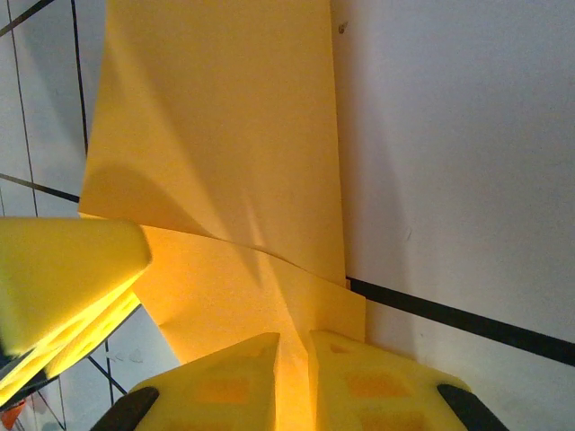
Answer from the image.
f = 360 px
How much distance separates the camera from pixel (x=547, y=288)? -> About 5.8 cm
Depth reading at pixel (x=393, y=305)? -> About 7.7 cm
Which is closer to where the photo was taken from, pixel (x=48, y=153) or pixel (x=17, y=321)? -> Pixel (x=17, y=321)
